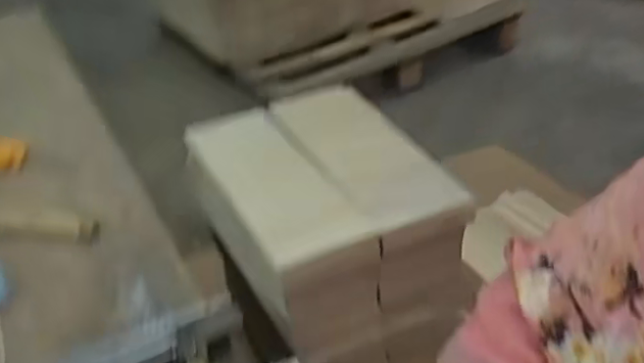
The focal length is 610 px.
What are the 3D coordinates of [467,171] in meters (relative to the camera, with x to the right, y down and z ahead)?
(0.292, -0.018, 1.258)

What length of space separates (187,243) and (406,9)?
5.758 ft

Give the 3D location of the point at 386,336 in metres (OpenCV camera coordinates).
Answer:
(0.070, 0.171, 0.664)

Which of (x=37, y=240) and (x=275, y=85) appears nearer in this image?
(x=37, y=240)

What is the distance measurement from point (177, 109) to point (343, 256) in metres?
1.430

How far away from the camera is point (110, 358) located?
0.500 m

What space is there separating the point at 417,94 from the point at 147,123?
0.967m

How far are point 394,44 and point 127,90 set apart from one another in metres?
1.005

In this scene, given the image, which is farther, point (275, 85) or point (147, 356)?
point (275, 85)

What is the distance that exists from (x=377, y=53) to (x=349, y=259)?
180.4 cm

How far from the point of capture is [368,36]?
240.7 centimetres

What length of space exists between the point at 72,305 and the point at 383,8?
7.542 feet

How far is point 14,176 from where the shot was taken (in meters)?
0.804

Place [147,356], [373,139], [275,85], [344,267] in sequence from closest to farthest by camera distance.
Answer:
1. [147,356]
2. [344,267]
3. [373,139]
4. [275,85]

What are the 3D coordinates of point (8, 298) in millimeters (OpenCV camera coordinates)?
(-315, 116, 588)

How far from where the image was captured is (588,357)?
0.910ft

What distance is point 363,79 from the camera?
2200mm

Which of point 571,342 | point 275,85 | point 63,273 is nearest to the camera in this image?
point 571,342

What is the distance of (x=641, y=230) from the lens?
0.263 m

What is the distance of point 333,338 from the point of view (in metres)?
0.622

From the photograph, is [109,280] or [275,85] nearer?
[109,280]

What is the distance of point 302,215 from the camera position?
1.895 ft

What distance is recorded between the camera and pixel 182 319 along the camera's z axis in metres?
0.528
